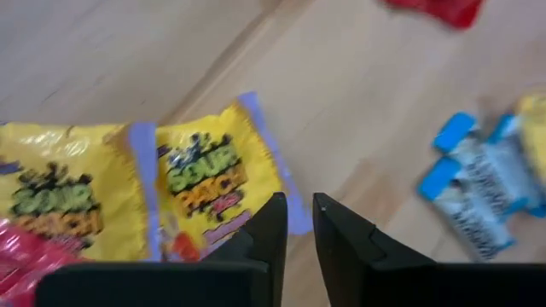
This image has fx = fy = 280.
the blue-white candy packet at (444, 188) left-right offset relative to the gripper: Right by 102 millimeters
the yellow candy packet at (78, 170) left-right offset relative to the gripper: Left by 92 millimeters
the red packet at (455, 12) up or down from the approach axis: Up
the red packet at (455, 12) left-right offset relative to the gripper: Right by 113 millimeters
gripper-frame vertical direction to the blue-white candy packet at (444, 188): Down
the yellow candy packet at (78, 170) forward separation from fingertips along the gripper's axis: 9 millimeters
